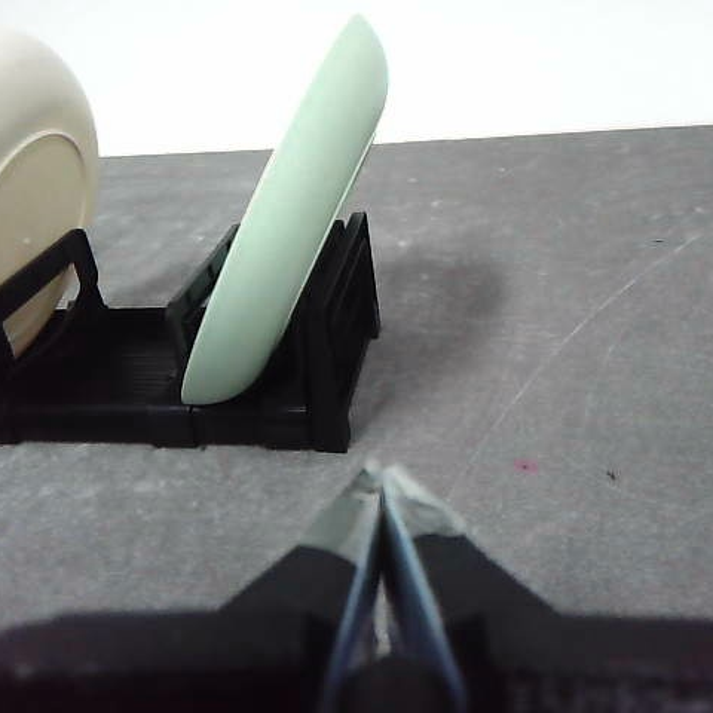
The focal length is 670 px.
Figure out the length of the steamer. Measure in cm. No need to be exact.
not in frame
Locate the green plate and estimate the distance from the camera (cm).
(291,208), 24 cm
